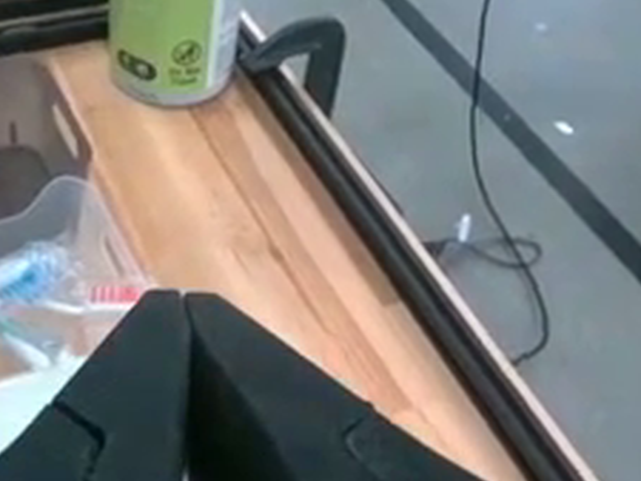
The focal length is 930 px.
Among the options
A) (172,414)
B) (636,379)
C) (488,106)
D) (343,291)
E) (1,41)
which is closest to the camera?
(172,414)

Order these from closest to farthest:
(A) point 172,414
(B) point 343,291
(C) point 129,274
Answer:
(A) point 172,414 → (C) point 129,274 → (B) point 343,291

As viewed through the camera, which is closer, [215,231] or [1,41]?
[215,231]

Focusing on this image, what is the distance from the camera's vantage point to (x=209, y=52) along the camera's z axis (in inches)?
26.02

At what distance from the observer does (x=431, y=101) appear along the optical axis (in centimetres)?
195.0

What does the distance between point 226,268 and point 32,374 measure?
0.522 ft

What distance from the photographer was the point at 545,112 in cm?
199.7

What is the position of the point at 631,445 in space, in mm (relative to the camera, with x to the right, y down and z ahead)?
(439, 296, 1510)

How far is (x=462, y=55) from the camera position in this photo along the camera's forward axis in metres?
2.07

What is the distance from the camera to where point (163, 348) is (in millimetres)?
86

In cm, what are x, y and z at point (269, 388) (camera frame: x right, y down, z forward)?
(-0.5, 1.2, 7.9)

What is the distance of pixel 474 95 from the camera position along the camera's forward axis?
199.4 centimetres

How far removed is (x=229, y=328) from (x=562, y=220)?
176.1 cm

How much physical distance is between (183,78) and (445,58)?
147.1 centimetres

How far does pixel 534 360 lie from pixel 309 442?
61.18 inches

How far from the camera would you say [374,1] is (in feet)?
7.14

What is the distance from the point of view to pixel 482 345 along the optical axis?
22.92 inches

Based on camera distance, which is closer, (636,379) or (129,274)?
(129,274)

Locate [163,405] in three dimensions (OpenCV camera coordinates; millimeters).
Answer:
(-13, 13, 74)

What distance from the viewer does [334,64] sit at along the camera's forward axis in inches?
29.11

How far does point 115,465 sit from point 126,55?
2.062 feet

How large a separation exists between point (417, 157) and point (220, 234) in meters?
1.25
